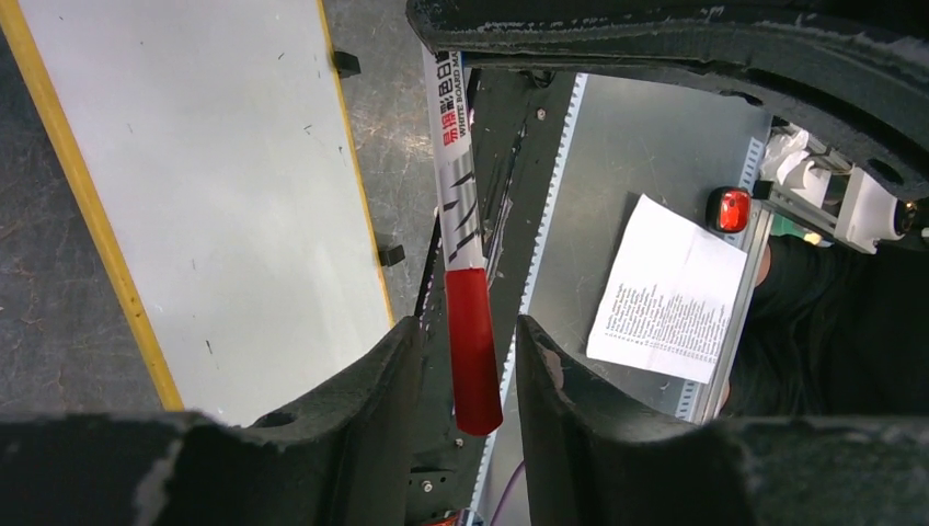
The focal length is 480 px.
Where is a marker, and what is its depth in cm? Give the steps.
Location: (479, 411)
Edge pixels: (439, 53), (480, 434)
Apparent size = √((480 − 439)² + (434 − 53)²) = 383 px
Real size ≈ 9.8 cm
Distance from the camera = focal length × real size / apparent size = 480 × 9.8 / 383 = 12.3 cm
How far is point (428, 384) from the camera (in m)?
0.472
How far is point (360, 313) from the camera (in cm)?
36.4
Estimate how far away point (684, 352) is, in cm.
68.9
